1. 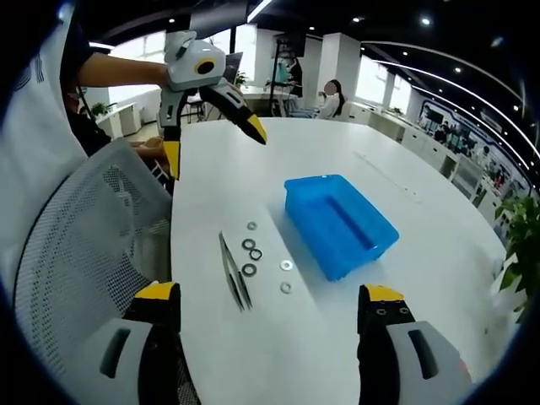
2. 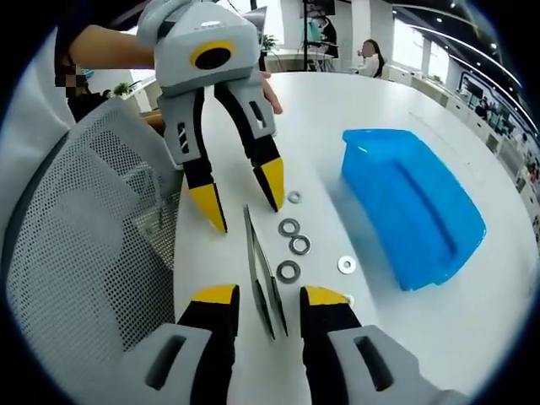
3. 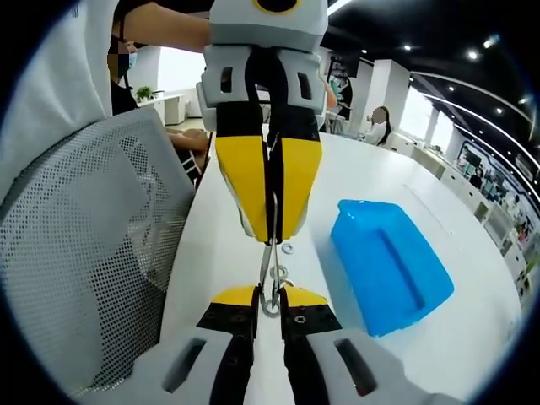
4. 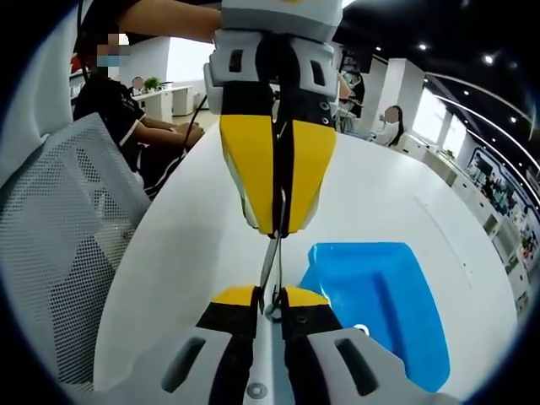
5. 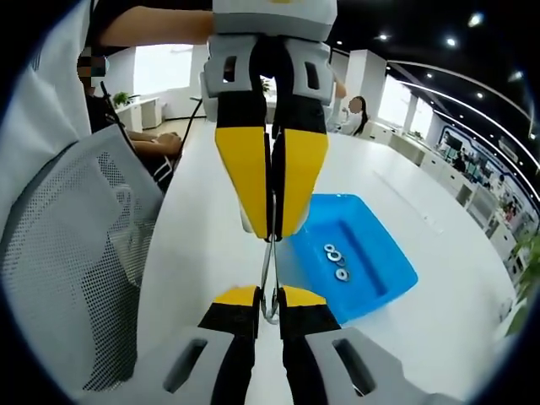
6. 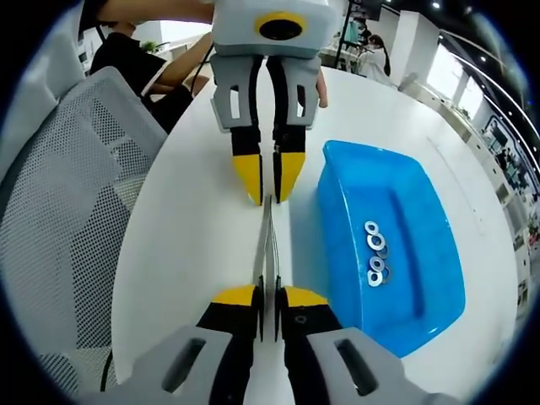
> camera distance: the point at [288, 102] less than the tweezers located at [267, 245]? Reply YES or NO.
YES
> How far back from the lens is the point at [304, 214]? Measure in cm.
About 16.1 centimeters.
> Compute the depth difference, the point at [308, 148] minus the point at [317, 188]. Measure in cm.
Around 4.0 centimeters deeper.
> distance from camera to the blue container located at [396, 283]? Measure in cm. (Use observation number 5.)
Approximately 17.0 centimeters.
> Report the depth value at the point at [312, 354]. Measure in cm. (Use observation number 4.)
Depth: 4.3 centimeters.
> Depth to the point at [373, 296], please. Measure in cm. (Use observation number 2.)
It's 11.6 centimeters away.
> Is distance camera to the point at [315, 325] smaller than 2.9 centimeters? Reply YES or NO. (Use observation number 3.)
NO
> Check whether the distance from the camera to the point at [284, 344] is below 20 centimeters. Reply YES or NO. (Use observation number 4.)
YES
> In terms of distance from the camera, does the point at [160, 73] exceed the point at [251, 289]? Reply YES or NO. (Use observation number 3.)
YES
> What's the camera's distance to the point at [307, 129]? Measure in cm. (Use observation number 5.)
Roughly 7.4 centimeters from the viewpoint.
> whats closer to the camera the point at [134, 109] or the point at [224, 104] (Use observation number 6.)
The point at [224, 104] is closest.
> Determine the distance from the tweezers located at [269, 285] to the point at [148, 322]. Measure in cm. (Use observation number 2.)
About 14.0 centimeters.
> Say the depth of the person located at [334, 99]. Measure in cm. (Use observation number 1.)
183.2 centimeters from the camera.
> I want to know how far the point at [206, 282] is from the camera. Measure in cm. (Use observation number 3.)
It's about 15.8 centimeters away.
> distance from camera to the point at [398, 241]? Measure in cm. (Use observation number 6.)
Estimated at 14.7 centimeters.
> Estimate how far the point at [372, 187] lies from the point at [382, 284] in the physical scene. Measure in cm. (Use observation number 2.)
Approximately 8.7 centimeters.
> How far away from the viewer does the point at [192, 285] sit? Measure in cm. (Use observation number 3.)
That's 15.1 centimeters.
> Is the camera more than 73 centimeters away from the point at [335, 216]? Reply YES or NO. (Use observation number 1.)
NO
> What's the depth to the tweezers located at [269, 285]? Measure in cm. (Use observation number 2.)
Roughly 13.1 centimeters from the viewpoint.
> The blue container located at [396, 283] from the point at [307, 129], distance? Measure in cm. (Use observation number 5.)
21.7 centimeters or so.
